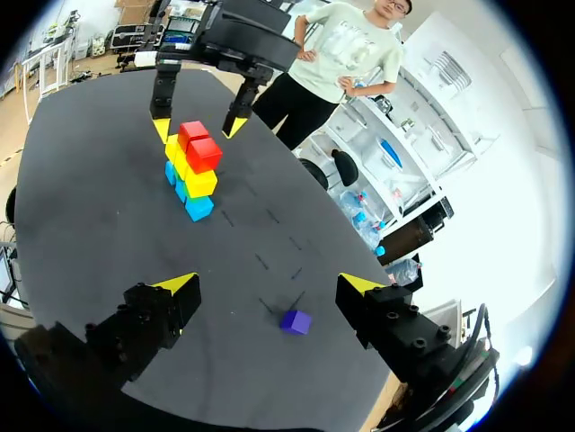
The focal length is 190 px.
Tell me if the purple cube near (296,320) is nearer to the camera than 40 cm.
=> yes
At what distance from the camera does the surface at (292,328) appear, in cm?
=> approximately 22.8 cm
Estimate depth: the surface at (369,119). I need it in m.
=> approximately 1.459 m
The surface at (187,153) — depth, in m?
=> approximately 0.203 m
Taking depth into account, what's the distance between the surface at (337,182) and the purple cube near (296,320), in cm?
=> approximately 122.6 cm
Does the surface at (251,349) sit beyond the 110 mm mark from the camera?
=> yes
